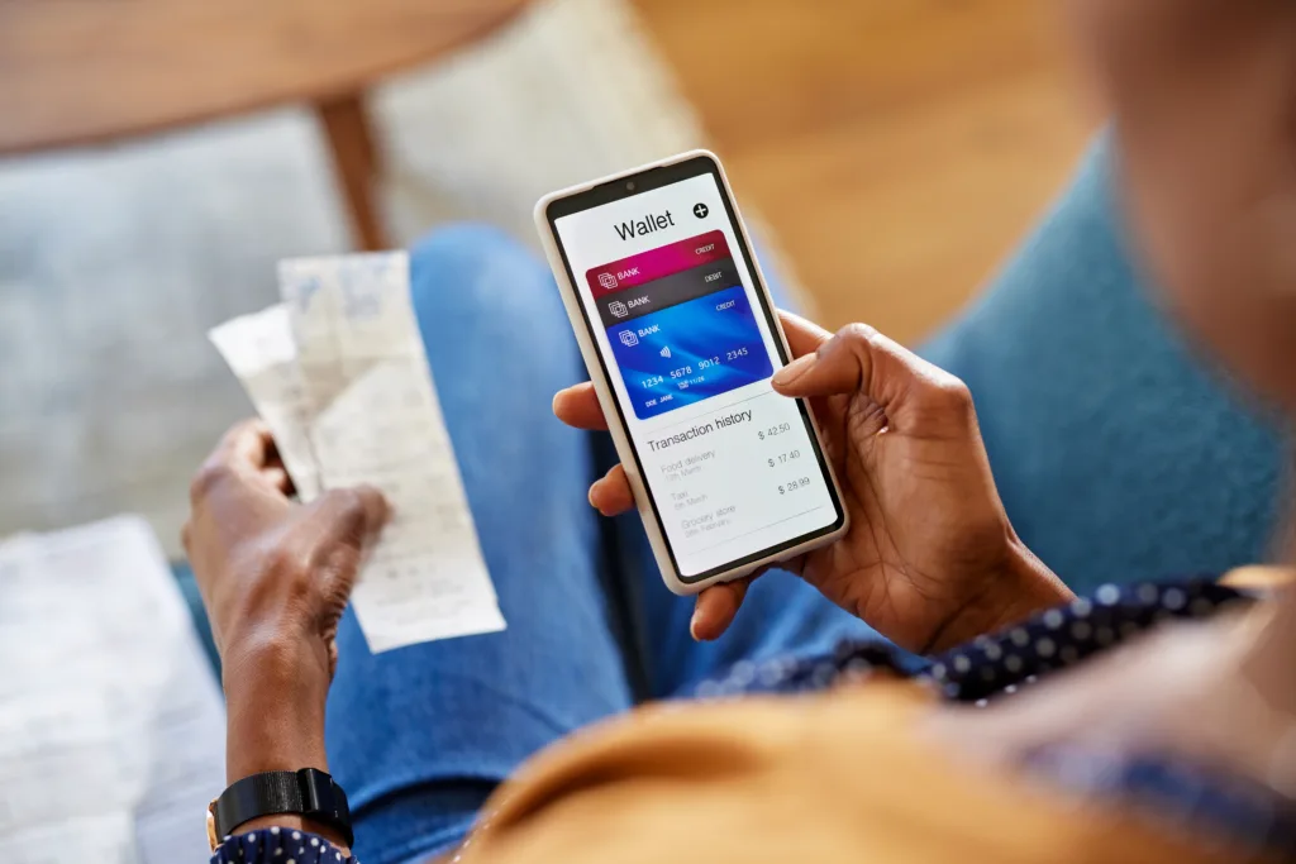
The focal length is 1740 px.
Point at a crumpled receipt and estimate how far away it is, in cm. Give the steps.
Pixel: (370, 435)
Endpoints: (295, 261), (451, 638)
Apparent span = √((451 − 295)² + (638 − 261)²) = 408 px
Physical span ≈ 17.2 cm
Distance = focal length × physical span / apparent span = 1740 × 17.2 / 408 = 73.4 cm
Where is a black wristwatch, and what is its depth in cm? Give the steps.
Pixel: (279, 802)
Endpoints: (208, 807), (344, 797)
Apparent span = √((344 − 208)² + (807 − 797)²) = 136 px
Physical span ≈ 4.8 cm
Distance = focal length × physical span / apparent span = 1740 × 4.8 / 136 = 61.4 cm
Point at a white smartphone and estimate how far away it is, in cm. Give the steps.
Pixel: (691, 368)
Endpoints: (622, 173), (761, 562)
Apparent span = √((761 − 622)² + (562 − 173)²) = 413 px
Physical span ≈ 16.2 cm
Distance = focal length × physical span / apparent span = 1740 × 16.2 / 413 = 68.3 cm
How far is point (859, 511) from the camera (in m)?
0.69
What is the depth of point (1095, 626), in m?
0.52
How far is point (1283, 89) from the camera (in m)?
0.43
